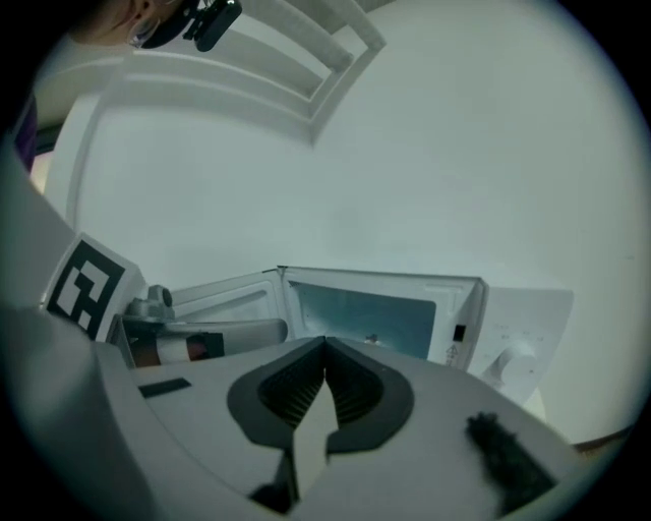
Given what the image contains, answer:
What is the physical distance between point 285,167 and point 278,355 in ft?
2.340

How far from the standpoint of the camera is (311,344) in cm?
9.4

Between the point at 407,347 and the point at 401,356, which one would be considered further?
the point at 407,347

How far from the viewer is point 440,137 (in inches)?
12.82

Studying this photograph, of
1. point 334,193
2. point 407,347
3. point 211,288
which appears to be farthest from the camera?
point 334,193

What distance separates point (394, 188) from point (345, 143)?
309mm

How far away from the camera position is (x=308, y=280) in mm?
280

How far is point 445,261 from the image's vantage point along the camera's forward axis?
395mm

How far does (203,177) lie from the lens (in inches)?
14.75

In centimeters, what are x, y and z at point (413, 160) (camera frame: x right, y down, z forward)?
(27.5, -33.0, 40.1)

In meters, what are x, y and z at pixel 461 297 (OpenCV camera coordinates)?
(0.142, 0.037, 0.132)

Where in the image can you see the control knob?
(514, 356)

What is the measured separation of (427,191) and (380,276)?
1.287ft

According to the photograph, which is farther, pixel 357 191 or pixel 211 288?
pixel 357 191

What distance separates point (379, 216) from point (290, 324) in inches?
17.68

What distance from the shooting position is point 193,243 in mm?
376

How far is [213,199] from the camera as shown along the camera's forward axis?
0.407 metres

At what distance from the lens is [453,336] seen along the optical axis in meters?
0.140
